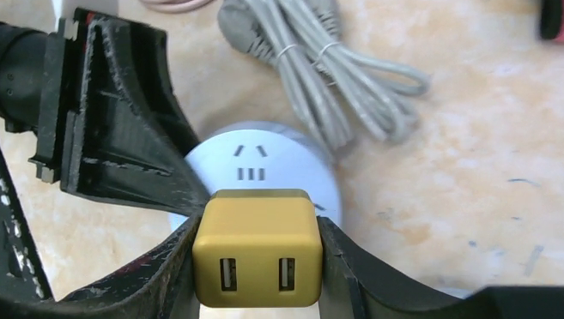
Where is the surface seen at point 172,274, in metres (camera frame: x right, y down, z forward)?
(-0.027, 0.028, 0.090)

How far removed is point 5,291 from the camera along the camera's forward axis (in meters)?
0.31

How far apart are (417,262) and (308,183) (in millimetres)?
111

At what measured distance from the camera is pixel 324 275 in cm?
11.6

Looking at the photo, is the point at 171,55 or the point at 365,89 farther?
the point at 171,55

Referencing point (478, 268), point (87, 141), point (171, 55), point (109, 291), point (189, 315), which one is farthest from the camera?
point (171, 55)

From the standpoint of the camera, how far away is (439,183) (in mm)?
277

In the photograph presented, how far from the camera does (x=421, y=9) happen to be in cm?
31.9

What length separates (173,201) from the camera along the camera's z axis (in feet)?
0.72

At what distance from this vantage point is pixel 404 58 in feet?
1.01

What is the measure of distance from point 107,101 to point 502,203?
269 millimetres

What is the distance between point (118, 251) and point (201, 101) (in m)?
0.15

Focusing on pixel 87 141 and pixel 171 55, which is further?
pixel 171 55

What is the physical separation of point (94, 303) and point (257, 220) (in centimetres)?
6.1

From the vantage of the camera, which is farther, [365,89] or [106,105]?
[365,89]

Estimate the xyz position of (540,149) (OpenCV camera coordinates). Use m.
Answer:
(0.188, -0.007, 0.272)

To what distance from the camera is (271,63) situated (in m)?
0.30

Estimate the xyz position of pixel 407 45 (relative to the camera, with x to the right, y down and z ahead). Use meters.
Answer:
(0.104, -0.094, 0.312)

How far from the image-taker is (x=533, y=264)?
0.25m

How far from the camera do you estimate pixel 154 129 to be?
0.21 m

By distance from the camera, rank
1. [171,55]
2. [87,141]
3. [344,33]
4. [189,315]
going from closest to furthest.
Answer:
[189,315]
[87,141]
[344,33]
[171,55]

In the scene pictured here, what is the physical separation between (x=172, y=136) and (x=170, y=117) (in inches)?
0.49
